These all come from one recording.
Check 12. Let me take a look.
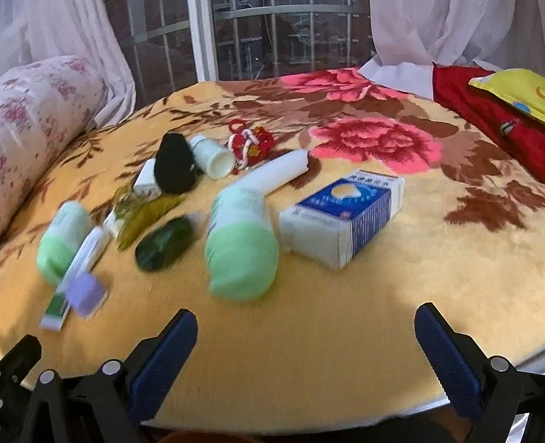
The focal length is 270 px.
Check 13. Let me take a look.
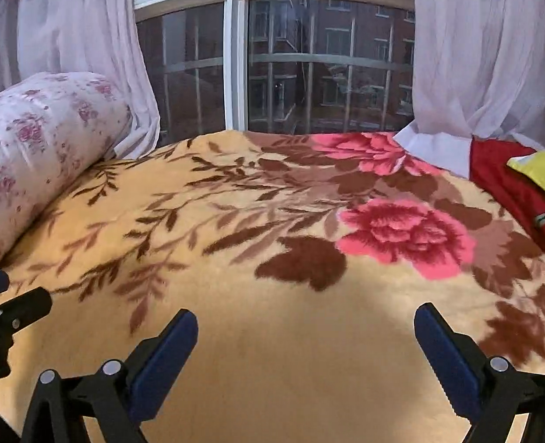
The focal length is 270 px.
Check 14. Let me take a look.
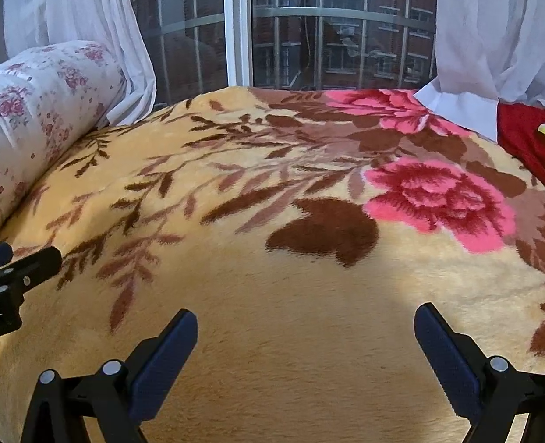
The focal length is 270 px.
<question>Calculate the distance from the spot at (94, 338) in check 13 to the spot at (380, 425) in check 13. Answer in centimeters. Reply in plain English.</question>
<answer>The distance from the spot at (94, 338) in check 13 to the spot at (380, 425) in check 13 is 24.6 cm.</answer>
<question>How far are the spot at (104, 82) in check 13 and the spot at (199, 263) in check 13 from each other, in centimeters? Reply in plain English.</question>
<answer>The vector from the spot at (104, 82) in check 13 to the spot at (199, 263) in check 13 has a length of 61.1 cm.</answer>
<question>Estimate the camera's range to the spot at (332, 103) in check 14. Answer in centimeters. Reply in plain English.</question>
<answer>Measured from the camera, the spot at (332, 103) in check 14 is 50.8 cm away.</answer>
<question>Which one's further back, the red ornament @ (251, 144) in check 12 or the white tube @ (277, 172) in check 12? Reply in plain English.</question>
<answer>From the camera's viewpoint, the farther of the red ornament @ (251, 144) in check 12 and the white tube @ (277, 172) in check 12 is the red ornament.</answer>
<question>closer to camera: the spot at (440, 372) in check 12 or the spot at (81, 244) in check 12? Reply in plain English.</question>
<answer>Of the spot at (81, 244) in check 12 and the spot at (440, 372) in check 12, the one nearer the lens is the spot at (440, 372) in check 12.</answer>
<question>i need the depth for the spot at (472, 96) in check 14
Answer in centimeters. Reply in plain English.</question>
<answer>Along the camera's viewing axis, the spot at (472, 96) in check 14 is 39.7 cm out.</answer>
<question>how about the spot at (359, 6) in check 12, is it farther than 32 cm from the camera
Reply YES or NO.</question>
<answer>YES</answer>
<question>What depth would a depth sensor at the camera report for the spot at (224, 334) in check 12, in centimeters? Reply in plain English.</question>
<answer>The photo places the spot at (224, 334) in check 12 at a depth of 15.0 cm.</answer>
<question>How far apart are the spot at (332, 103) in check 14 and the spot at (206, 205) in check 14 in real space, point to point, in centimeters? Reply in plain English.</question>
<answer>The Euclidean distance from the spot at (332, 103) in check 14 to the spot at (206, 205) in check 14 measures 37.1 cm.</answer>
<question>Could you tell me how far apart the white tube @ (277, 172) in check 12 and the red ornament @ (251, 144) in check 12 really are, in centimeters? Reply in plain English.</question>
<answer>Measured point to point, the white tube @ (277, 172) in check 12 and the red ornament @ (251, 144) in check 12 are 7.3 cm apart.</answer>
